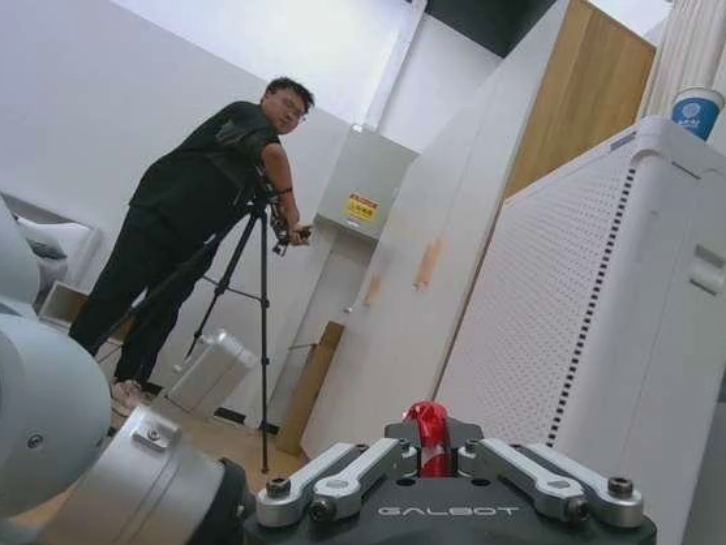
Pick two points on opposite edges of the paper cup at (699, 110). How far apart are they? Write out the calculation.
Actual span: about 8.2 cm
Edges: (675, 98), (716, 119)
Apparent span = sqrt((716 - 675)^2 + (119 - 98)^2) = 46 px
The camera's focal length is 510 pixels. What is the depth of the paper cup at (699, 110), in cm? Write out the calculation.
Depth = focal length * actual span / apparent span = 510 * 8.2 / 46 = 90.9 cm
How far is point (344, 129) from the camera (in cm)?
332.0
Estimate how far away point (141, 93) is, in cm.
297.5
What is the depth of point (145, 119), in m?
2.97
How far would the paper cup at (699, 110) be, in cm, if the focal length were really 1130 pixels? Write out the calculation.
Depth = focal length * actual span / apparent span = 1130 * 8.2 / 46 = 201.4 cm
